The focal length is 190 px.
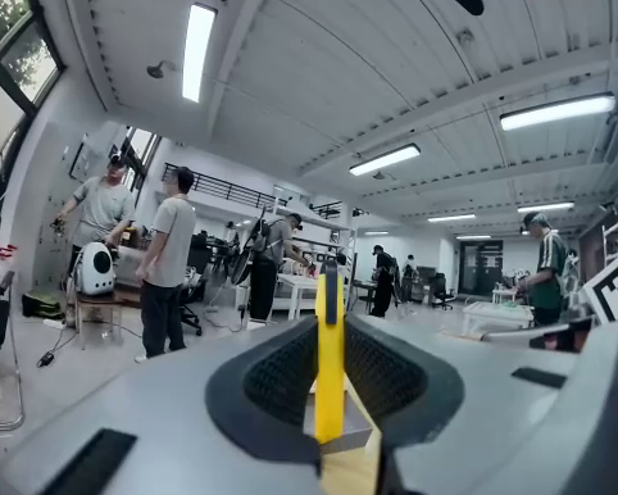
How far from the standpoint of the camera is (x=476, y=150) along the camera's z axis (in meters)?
2.03

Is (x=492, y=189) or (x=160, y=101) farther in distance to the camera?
(x=492, y=189)

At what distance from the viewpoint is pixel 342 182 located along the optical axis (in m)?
4.21

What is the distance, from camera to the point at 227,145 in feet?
10.43

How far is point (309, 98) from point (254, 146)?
1.72 m

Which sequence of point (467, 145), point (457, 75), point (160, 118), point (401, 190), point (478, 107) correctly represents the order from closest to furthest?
1. point (457, 75)
2. point (478, 107)
3. point (467, 145)
4. point (160, 118)
5. point (401, 190)

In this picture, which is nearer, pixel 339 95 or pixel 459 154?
pixel 339 95

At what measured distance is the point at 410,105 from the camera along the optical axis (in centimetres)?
169.4

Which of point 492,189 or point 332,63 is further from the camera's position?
point 492,189

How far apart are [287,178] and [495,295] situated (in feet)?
18.80

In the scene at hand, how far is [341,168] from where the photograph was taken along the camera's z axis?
355.1 centimetres

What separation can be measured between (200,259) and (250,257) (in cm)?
64.2

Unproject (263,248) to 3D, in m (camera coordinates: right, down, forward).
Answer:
(-0.560, 0.013, 2.369)

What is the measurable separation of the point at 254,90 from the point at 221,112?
2.690 ft

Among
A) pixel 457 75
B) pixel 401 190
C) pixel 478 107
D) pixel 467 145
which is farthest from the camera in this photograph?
pixel 401 190

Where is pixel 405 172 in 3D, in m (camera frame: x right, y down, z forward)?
(1.841, -1.407, 3.231)

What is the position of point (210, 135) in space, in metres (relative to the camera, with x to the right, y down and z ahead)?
(-1.663, -1.810, 2.720)

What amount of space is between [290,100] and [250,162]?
5.556ft

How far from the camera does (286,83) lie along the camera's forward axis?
1760 mm

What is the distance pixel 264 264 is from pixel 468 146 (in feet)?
10.74

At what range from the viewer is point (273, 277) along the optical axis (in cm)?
243.2

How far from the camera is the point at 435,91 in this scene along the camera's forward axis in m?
1.39

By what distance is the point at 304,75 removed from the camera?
159.3cm
